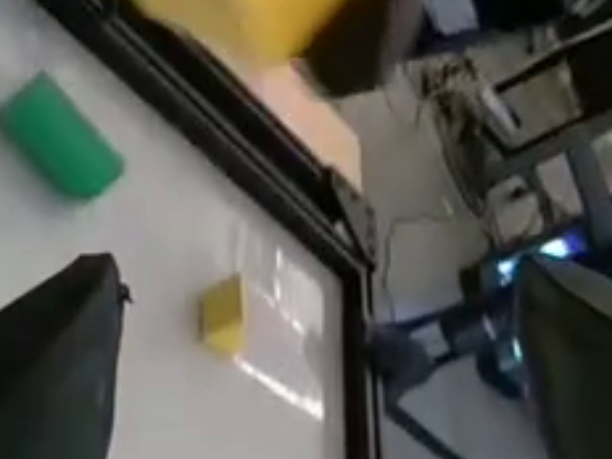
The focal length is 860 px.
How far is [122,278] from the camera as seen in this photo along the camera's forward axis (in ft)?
1.423

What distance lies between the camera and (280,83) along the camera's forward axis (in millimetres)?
675

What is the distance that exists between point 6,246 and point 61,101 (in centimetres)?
7.5

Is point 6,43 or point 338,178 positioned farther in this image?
point 338,178

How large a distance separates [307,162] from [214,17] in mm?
504

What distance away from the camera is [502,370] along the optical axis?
321.4 centimetres

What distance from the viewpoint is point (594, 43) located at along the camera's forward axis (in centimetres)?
406.5

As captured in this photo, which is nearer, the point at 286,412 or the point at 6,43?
the point at 6,43

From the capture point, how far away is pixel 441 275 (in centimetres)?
322.1

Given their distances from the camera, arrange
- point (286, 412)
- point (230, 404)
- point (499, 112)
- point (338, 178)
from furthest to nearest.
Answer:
point (499, 112)
point (338, 178)
point (286, 412)
point (230, 404)

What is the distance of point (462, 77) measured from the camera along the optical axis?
435.6 centimetres

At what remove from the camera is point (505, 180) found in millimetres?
4149

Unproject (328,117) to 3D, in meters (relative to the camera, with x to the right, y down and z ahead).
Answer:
(0.018, -0.096, 0.731)

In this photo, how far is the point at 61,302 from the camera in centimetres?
8.8

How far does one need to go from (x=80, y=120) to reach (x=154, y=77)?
11.6 centimetres

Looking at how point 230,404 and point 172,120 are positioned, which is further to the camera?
point 172,120

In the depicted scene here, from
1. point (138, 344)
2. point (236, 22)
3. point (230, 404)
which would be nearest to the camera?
point (236, 22)

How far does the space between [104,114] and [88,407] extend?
0.406 m

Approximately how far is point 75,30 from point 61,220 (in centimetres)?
12.9

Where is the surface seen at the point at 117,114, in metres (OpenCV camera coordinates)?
(-0.110, -0.067, 0.487)

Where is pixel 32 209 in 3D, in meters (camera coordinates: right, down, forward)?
(-0.130, -0.009, 0.399)

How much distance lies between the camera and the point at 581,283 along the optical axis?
0.098 meters

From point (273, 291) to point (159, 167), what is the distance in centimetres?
11.0
